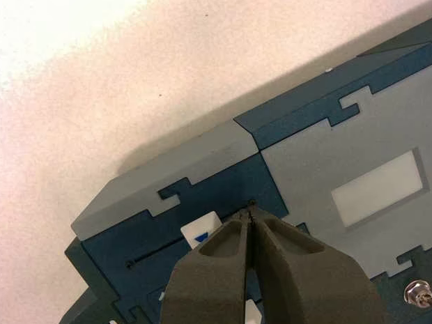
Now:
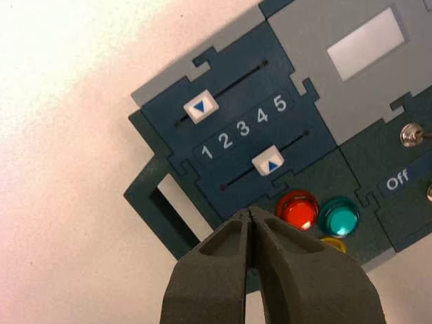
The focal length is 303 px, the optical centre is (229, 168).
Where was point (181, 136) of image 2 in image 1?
[134, 278]
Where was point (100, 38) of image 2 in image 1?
[56, 109]
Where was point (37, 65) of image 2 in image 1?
out of view
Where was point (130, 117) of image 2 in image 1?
[67, 252]
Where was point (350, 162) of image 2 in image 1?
hidden
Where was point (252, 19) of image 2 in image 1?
[242, 150]
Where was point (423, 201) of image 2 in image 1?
out of view
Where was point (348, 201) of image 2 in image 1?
out of view
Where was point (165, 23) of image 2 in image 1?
[139, 101]
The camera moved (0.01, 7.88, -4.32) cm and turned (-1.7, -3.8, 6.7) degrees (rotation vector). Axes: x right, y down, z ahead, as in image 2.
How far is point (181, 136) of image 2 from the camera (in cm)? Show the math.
In image 1: (134, 278)
Lens distortion: small
Without the rotation = (134, 278) rotated by (1.7, 3.8, -6.7) degrees = (169, 275)
Shift in y = 275 - 136 = 139 px
Pixels from centre = 275 - 168 = 107 px
Depth = (focal length * move down - pixels from centre * move ahead) / shift = (303 * 7.88 - 107 * (-4.32)) / 139 = (2387.64 - (-462.24)) / 139 = 2849.88 / 139 = 20.5 cm
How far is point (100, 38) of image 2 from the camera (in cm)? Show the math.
In image 1: (56, 109)
Lens distortion: small
Without the rotation = (56, 109) rotated by (1.7, 3.8, -6.7) degrees = (75, 121)
Shift in y = 121 - 38 = 83 px
Pixels from centre = 121 - 168 = -47 px
Depth = (focal length * move down - pixels from centre * move ahead) / shift = (303 * 7.88 - (-47) * (-4.32)) / 83 = (2387.64 - 203.04) / 83 = 2184.6 / 83 = 26.3 cm
